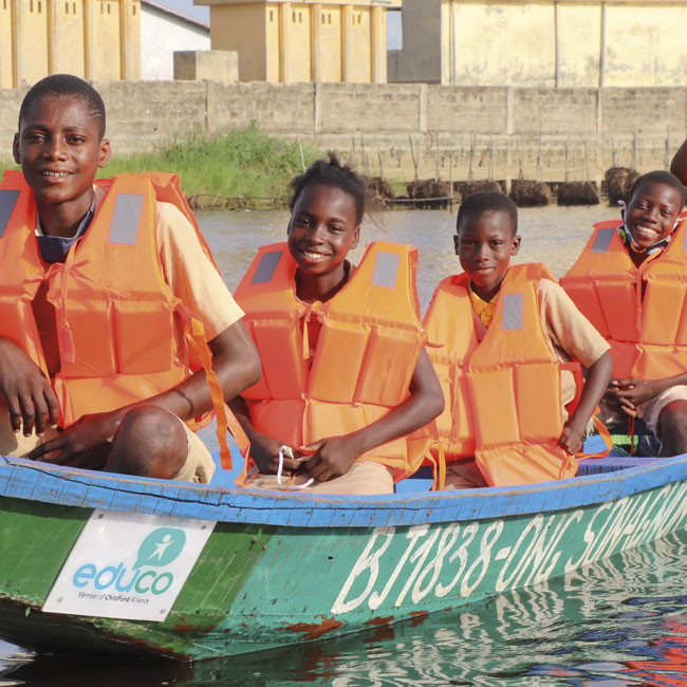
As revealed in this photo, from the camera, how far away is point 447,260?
29703 mm

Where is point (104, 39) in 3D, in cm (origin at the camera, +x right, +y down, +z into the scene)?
(-468, -593, 4695)

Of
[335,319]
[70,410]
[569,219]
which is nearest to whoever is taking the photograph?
[70,410]

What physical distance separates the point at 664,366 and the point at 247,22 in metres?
42.8

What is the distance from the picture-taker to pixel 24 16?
146ft

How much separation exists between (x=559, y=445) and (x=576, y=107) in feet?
148

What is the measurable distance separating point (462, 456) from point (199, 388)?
96.0 inches

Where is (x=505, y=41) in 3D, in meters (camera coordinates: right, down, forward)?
(3.72, -6.91, 55.07)

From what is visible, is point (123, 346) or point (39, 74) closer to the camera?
point (123, 346)

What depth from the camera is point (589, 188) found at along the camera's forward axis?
47.0 metres

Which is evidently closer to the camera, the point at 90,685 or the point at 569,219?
the point at 90,685

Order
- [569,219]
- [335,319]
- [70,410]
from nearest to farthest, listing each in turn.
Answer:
[70,410], [335,319], [569,219]

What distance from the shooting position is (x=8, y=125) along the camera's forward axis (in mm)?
41563

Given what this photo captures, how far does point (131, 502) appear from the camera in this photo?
577 cm

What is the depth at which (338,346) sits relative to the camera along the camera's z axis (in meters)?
7.31

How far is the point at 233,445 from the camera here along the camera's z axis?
1202cm

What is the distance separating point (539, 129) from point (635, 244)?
4303cm

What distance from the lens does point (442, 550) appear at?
735cm

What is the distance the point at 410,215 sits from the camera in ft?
141

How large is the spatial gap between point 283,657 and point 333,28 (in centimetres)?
4660

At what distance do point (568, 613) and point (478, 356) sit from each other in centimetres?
95

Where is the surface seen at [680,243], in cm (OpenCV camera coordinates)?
(133, -40, 951)

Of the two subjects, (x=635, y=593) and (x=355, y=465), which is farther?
(x=635, y=593)
